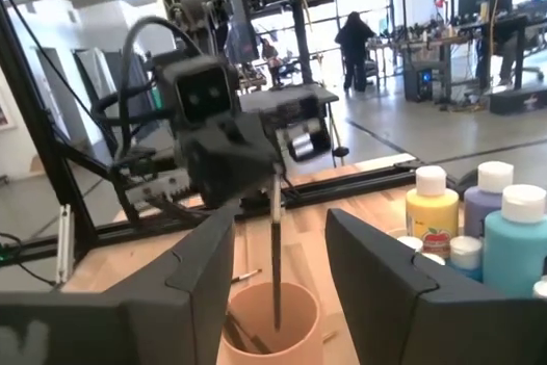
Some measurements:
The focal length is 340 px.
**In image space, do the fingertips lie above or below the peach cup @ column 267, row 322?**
Above

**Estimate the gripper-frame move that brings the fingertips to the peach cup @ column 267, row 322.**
2mm right / 163mm down / 134mm forward

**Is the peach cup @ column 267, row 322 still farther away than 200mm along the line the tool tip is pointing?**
No

